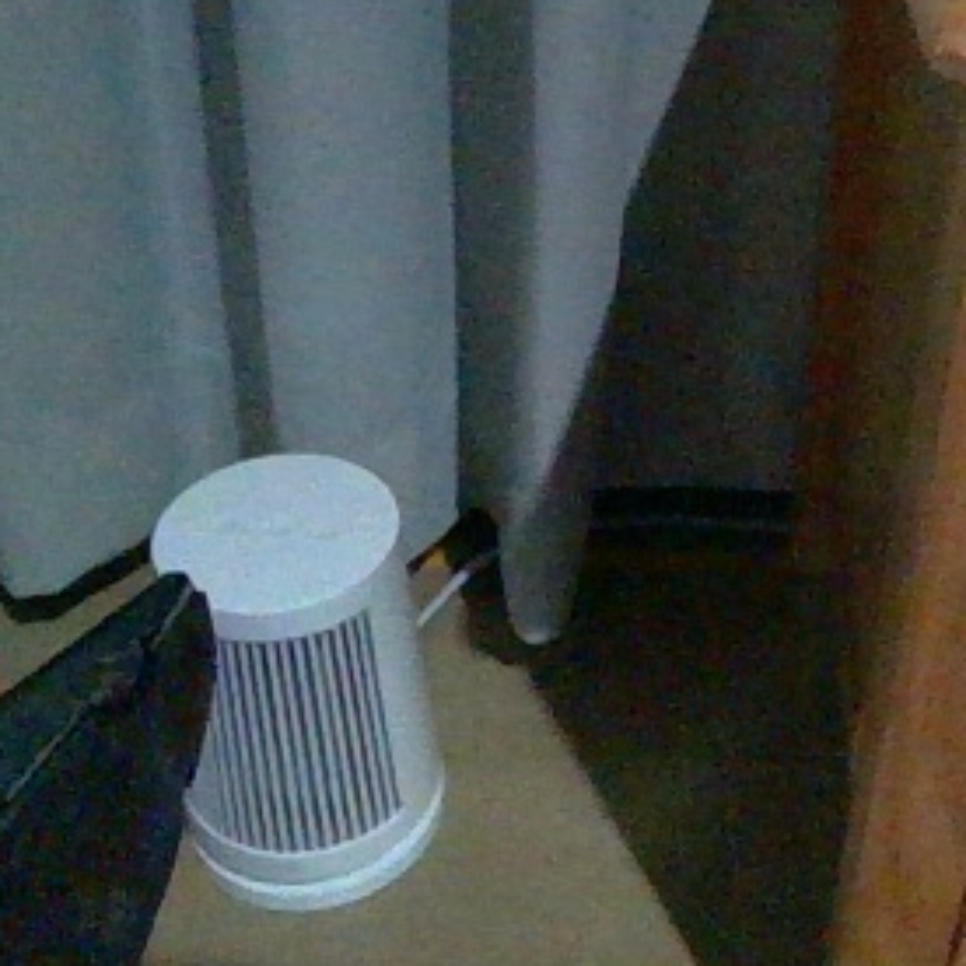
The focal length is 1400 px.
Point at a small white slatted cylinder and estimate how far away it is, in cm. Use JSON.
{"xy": [299, 680], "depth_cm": 64.2}
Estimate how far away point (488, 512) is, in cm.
86.0
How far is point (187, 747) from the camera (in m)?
0.088
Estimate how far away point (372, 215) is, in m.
0.692
